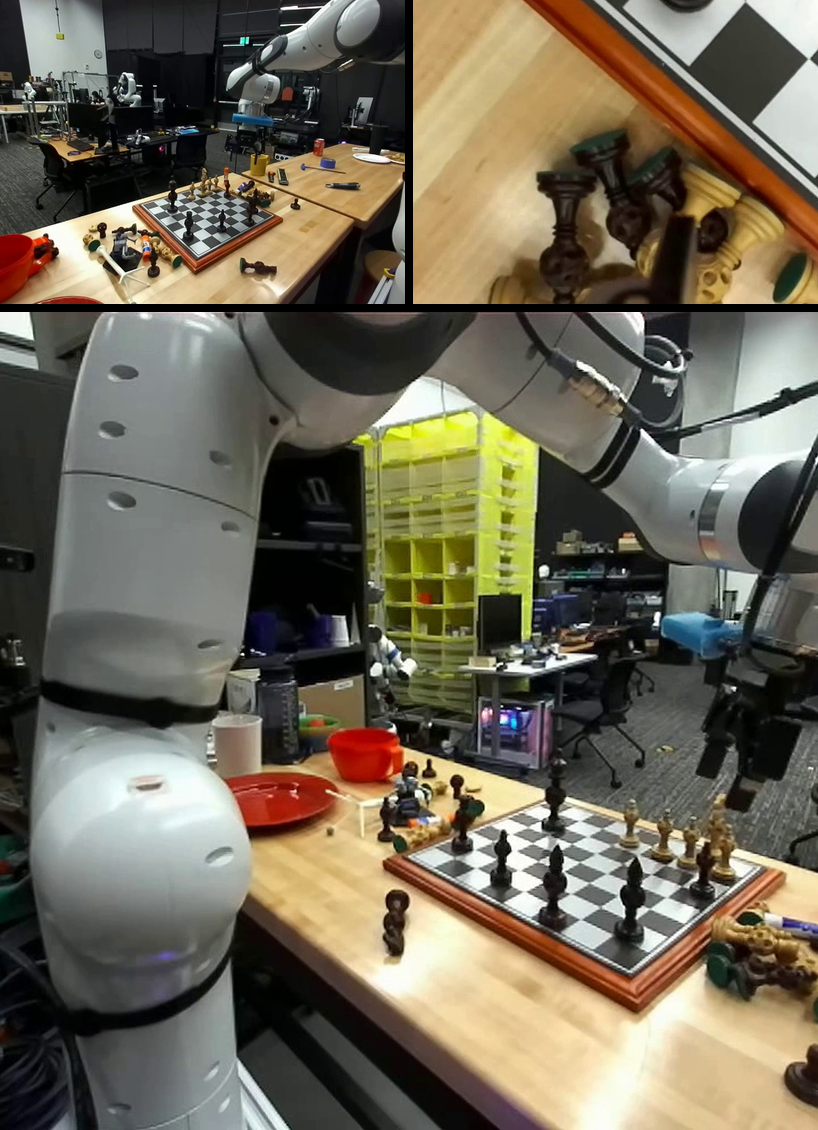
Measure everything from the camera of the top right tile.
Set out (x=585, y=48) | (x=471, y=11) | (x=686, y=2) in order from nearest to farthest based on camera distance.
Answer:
(x=686, y=2) → (x=585, y=48) → (x=471, y=11)

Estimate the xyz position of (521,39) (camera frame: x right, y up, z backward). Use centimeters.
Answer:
(-4.3, 5.4, -32.3)

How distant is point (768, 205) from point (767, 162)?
0.022 m

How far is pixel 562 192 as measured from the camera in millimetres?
301

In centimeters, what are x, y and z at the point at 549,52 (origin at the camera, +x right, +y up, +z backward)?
(-3.0, 4.8, -32.1)

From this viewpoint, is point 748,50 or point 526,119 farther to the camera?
point 526,119

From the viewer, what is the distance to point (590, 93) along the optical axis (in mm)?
319

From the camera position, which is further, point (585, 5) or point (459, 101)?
point (459, 101)

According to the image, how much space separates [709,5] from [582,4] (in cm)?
5.7

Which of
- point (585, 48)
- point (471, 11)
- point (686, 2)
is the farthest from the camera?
point (471, 11)

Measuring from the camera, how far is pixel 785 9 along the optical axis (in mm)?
283

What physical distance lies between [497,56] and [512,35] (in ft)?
0.041

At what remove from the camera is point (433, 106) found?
0.332 meters

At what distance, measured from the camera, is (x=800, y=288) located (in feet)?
0.949

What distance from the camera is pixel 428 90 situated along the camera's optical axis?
0.331 meters

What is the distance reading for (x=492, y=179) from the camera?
0.330 m

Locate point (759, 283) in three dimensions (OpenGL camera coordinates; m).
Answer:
(0.072, -0.067, -0.314)

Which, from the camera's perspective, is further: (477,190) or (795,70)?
(477,190)

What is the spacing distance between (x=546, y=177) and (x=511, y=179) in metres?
0.031

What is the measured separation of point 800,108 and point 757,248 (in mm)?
76

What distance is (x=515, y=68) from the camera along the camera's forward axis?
0.324 meters

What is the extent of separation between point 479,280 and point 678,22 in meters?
0.161

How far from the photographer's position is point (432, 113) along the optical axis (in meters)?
0.332
